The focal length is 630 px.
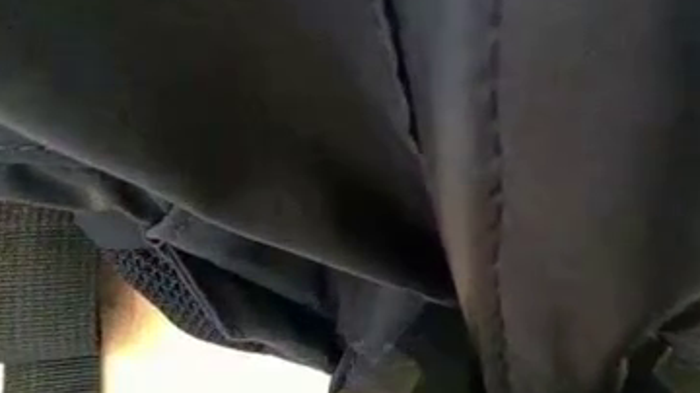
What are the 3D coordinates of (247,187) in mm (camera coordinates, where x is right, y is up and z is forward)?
(-14, 1, 94)

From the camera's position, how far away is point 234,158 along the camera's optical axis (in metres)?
0.093

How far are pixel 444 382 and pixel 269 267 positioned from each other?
0.205 ft

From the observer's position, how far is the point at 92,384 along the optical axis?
7.81 inches

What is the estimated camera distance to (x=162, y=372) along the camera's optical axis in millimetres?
197

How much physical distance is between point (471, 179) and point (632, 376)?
1.09 inches

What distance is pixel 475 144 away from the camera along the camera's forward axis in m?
0.068

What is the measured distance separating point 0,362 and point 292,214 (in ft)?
0.472

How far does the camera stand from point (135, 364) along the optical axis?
7.84 inches

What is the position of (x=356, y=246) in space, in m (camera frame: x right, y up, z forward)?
(0.001, -0.007, 0.092)

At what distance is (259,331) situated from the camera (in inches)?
5.29

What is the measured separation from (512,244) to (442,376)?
16 mm

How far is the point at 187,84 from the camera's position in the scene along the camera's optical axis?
93mm

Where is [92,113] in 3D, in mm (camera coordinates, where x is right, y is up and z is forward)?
(-36, 12, 96)

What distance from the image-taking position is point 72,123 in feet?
0.315

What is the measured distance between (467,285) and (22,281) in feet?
0.546

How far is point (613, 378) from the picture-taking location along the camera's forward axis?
0.065 m
